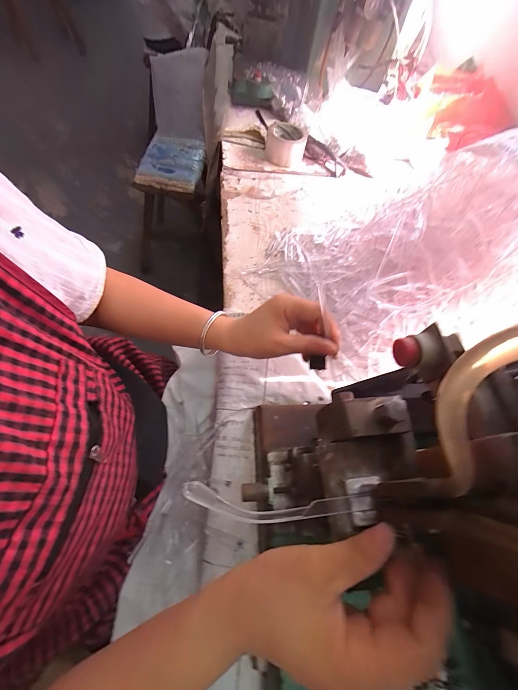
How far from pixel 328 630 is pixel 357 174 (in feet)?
3.015

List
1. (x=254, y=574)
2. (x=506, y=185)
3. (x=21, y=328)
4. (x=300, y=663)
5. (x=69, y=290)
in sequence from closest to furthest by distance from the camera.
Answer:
(x=300, y=663) → (x=254, y=574) → (x=21, y=328) → (x=69, y=290) → (x=506, y=185)

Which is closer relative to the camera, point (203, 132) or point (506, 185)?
point (506, 185)

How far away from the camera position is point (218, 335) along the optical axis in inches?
13.77

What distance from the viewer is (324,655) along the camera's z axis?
15.3cm

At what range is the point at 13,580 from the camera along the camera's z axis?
0.628ft

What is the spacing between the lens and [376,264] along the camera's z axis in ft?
1.750

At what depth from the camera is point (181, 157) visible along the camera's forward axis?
119.3 cm

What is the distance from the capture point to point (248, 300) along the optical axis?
54.3 cm

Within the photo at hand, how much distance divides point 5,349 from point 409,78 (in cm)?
118.5

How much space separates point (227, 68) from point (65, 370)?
1304 mm

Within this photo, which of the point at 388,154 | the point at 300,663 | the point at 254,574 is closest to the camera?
the point at 300,663

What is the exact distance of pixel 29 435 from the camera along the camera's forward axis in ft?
0.679

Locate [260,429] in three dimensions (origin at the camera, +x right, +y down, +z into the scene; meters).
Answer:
(0.002, 0.117, 0.392)

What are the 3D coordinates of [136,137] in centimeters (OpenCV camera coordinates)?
(-82.5, -140.1, 190.8)

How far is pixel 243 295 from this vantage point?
54.7 centimetres

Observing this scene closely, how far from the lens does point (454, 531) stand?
14.2cm

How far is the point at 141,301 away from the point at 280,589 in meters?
0.345

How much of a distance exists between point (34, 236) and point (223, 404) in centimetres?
30.0

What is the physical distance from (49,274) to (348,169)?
0.810 meters

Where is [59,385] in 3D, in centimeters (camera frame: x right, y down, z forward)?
(-17.3, 3.5, 24.5)

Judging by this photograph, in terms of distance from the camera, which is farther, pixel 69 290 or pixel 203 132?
pixel 203 132

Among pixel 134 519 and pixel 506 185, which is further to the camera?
pixel 506 185
